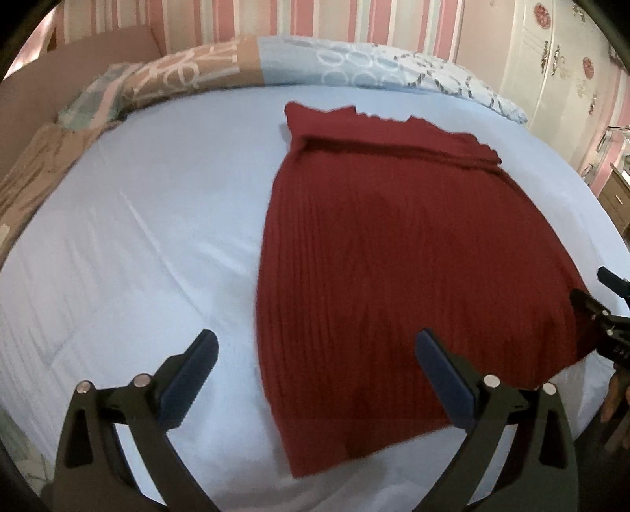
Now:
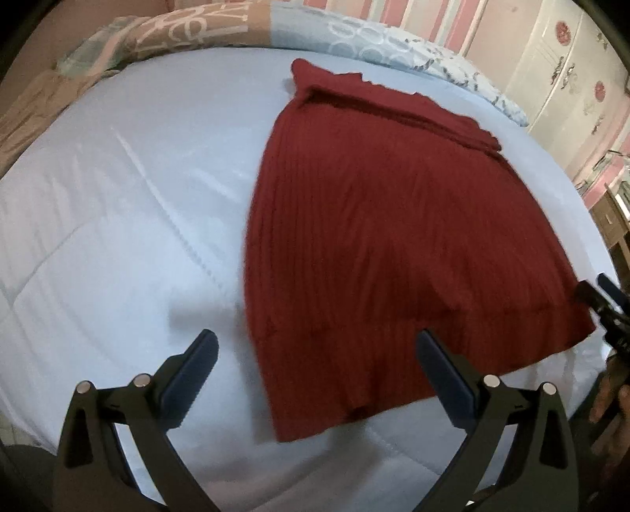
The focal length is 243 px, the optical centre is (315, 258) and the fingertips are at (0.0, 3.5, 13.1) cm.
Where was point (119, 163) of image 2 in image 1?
[134, 235]
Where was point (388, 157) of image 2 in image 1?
[386, 200]
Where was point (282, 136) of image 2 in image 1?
[281, 197]
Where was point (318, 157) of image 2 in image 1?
[317, 215]
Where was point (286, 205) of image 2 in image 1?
[290, 275]
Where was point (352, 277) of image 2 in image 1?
[353, 338]
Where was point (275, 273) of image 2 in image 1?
[284, 342]
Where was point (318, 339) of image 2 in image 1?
[325, 396]
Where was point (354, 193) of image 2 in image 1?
[353, 248]
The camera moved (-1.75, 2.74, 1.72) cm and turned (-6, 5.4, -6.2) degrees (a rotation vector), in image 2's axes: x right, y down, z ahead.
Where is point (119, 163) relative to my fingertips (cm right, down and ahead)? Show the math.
In image 1: (134, 235)
Lens distortion: too large to triangulate
Depth ≈ 18.5 cm
Right of the camera ≈ -21.3 cm
Down from the camera ≈ -10.4 cm
Offset = (right, down, depth) - fingertips = (-21.3, -10.4, 18.5) - (0.0, 3.5, 13.1) = (-21.3, -13.9, 5.4) cm
If I closed now, would that point be between the fingertips? no
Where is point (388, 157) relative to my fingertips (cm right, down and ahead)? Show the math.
In image 1: (386, 200)
Lens distortion: too large to triangulate
Depth ≈ 23.6 cm
Right of the camera ≈ 7.9 cm
Down from the camera ≈ -10.8 cm
Offset = (right, down, depth) - fingertips = (7.9, -10.8, 23.6) - (0.0, 3.5, 13.1) = (7.9, -14.3, 10.5) cm
If I closed now, would that point be between the fingertips? no
